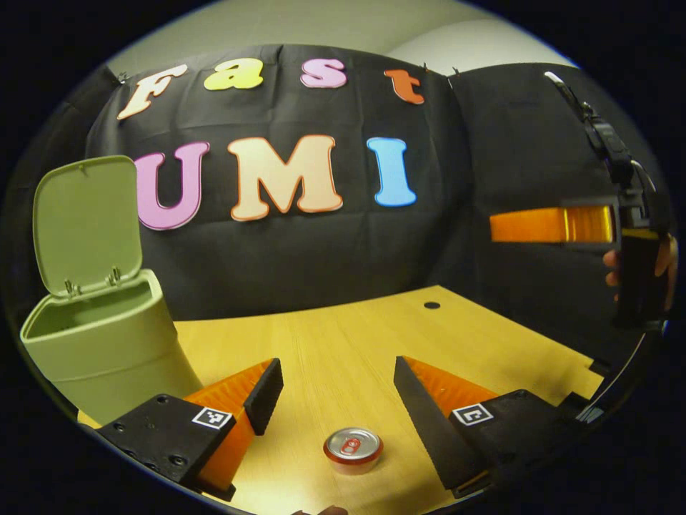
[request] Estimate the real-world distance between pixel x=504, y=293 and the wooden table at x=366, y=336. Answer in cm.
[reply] approx. 68.9 cm
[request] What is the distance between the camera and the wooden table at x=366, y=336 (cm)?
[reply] approx. 49.4 cm
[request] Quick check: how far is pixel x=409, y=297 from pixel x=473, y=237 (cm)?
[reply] approx. 36.1 cm
